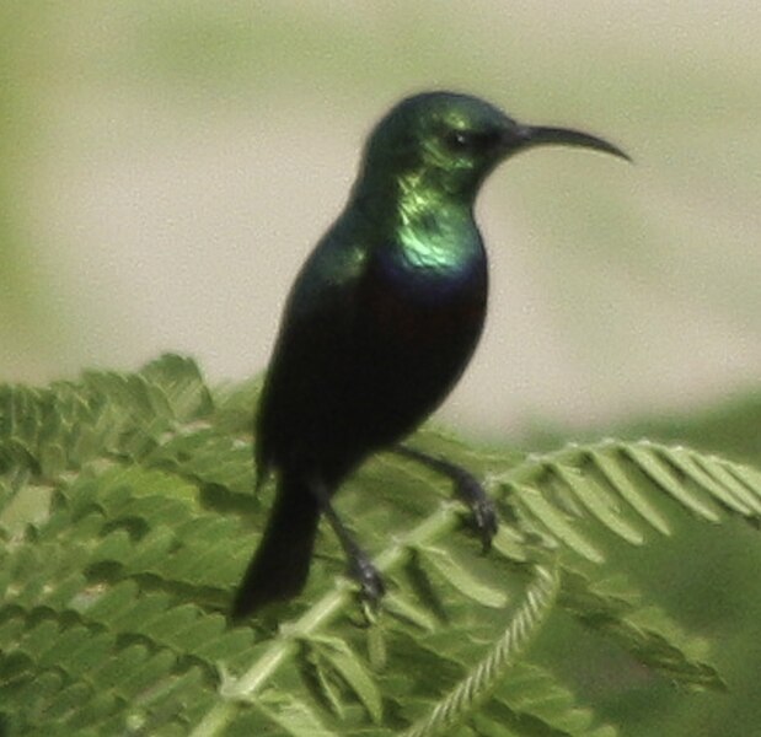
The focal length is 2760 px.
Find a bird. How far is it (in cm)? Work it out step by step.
Location: (382, 327)
Edges: (239, 618), (475, 98)
Size in pixels = sqrt((475 - 239)**2 + (618 - 98)**2) = 571 px
True size ~ 10.0 cm
Depth = focal length * true size / size in pixels = 2760 * 10.0 / 571 = 48.3 cm
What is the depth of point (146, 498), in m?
0.494
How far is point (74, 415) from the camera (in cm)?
52.4
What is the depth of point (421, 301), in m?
0.474
